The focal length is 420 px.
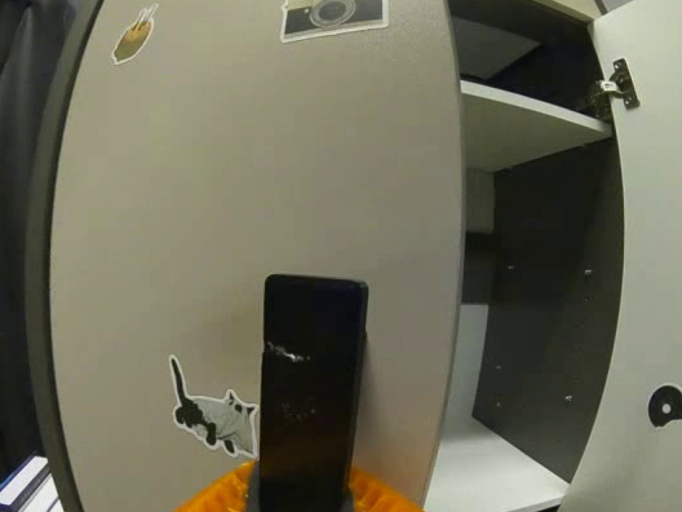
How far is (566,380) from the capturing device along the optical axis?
1.371 feet

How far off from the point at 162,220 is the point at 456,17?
437 millimetres

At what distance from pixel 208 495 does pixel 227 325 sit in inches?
3.28

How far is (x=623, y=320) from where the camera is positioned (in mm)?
332

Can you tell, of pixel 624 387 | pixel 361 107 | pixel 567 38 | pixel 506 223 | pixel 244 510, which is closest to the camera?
pixel 244 510

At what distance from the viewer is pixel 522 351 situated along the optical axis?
52.2cm

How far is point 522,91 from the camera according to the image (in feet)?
1.663

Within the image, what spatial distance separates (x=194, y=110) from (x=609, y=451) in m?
0.473

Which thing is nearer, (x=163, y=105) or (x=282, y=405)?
(x=282, y=405)

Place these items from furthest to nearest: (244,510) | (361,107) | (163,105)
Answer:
(163,105), (361,107), (244,510)

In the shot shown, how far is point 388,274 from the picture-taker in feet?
0.479

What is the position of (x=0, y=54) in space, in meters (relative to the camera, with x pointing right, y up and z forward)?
(-0.685, 0.510, 0.543)

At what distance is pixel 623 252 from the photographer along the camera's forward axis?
34.4 centimetres

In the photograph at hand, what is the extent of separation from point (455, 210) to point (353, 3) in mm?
119

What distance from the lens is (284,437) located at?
110 millimetres

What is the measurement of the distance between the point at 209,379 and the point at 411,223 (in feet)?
0.376

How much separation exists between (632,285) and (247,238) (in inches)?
14.11

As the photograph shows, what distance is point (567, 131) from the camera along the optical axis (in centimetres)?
38.3

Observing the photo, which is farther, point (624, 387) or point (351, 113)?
point (624, 387)

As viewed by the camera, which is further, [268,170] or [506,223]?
[506,223]

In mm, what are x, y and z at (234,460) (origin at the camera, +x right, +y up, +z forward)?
(-47, -106, 162)

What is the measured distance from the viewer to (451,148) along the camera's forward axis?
0.475 ft

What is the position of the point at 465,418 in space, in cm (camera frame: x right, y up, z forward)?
(21.4, -29.8, 61.5)
